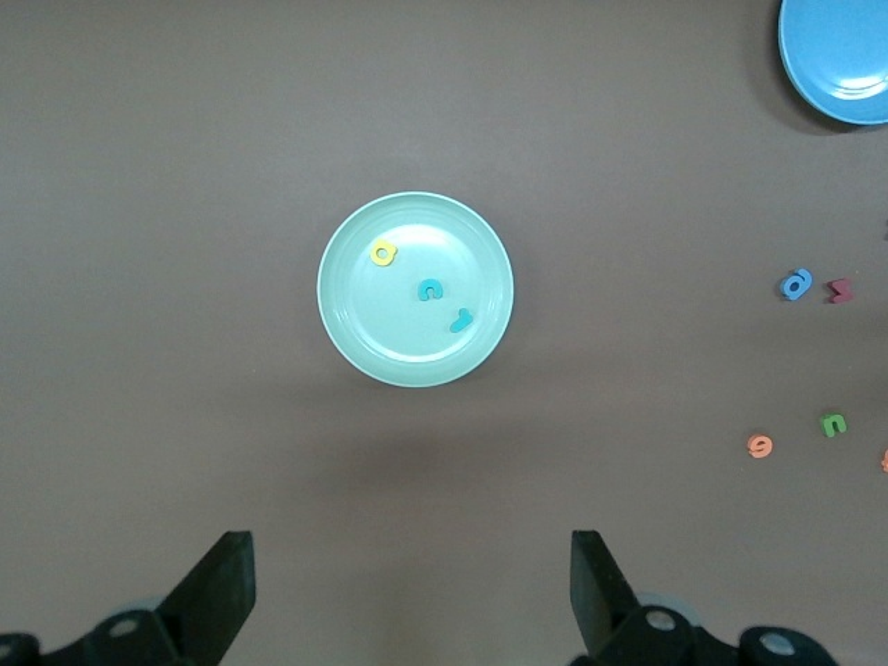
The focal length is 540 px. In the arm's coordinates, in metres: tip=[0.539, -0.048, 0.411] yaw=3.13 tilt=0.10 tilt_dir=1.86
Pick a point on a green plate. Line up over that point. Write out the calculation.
Green plate: at (405, 333)
Going straight down, the gripper lands at: (426, 327)
Error right in the picture ≈ -0.022 m
Error up in the picture ≈ -0.006 m
Picture right, in the arm's axes = (cos(yaw), sin(yaw)) = (cos(3.13), sin(3.13)) = (-1.000, 0.012)
Picture up, in the arm's axes = (-sin(yaw), cos(yaw)) = (-0.012, -1.000)
Move = error right × picture right + error up × picture up = -0.022 × (-1.000, 0.012) + (-0.006) × (-0.012, -1.000) = (0.022, 0.006) m
Goal = tip + move = (0.539, -0.048) + (0.022, 0.006) = (0.561, -0.042) m
Distance to move = √(0.022² + 0.006²) = 0.023 m
Lined up before the move (within 0.02 m)? 0.023 ≥ 0.02, so no
